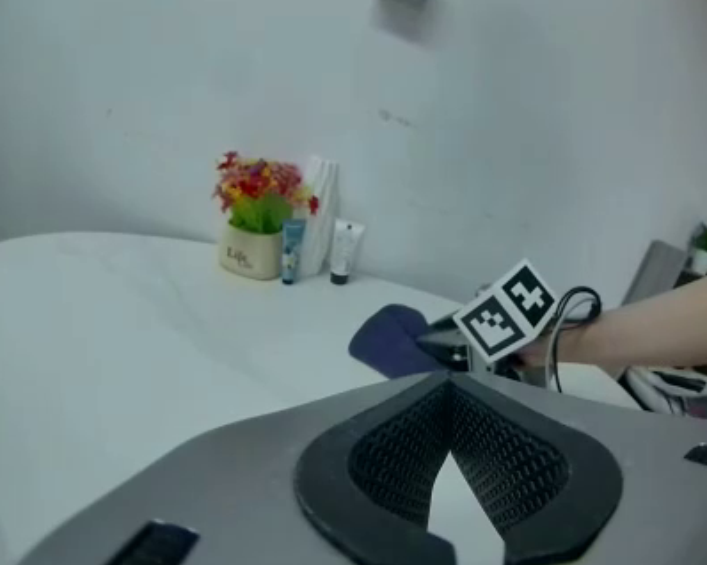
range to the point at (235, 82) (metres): 0.41
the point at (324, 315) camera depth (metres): 0.44
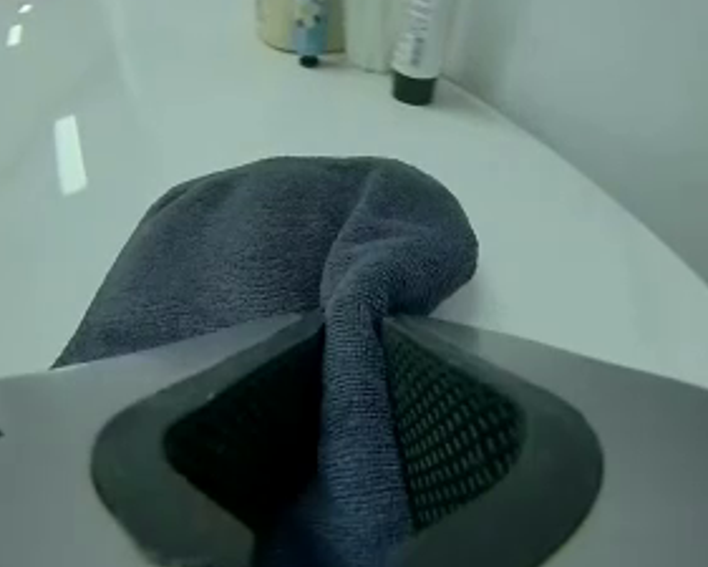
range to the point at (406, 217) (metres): 0.13
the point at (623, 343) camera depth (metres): 0.14
